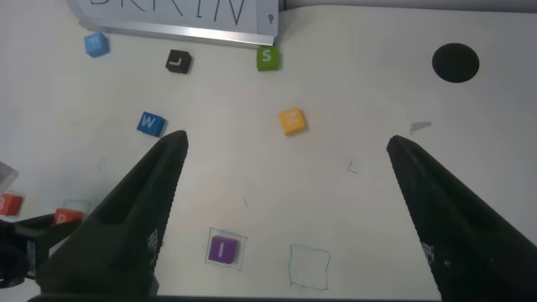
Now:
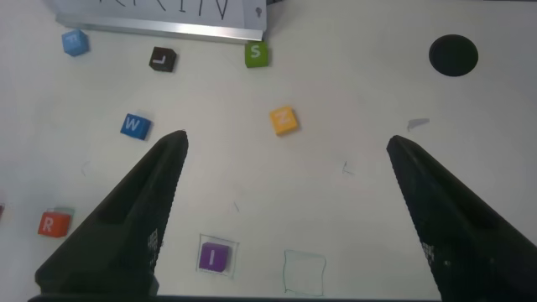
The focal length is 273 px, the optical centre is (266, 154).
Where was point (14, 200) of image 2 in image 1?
[34, 192]
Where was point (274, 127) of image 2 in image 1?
[283, 127]
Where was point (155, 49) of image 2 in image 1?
[172, 51]
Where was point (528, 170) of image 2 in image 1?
[526, 173]
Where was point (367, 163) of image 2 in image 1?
[372, 163]
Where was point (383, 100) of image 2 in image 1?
[388, 103]
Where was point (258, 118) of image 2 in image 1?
[267, 119]
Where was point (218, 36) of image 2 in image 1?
[231, 40]
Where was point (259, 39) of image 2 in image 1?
[271, 43]
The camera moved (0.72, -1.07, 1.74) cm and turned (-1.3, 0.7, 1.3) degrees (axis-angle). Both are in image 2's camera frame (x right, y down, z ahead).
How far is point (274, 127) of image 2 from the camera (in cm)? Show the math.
In image 1: (283, 127)
Lens distortion: small
Corrected for the turn = (283, 127) rotated by (1.3, -0.7, -1.3) degrees = (279, 120)
Shift in y = 120 - 127 = -7 px, too small to triangulate
Depth ≈ 34.8 cm
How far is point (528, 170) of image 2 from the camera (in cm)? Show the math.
In image 1: (526, 173)
Lens distortion: small
Corrected for the turn = (526, 173) rotated by (1.3, -0.7, -1.3) degrees = (520, 161)
Shift in y = 161 - 170 = -9 px, too small to triangulate
Depth ≈ 31.9 cm
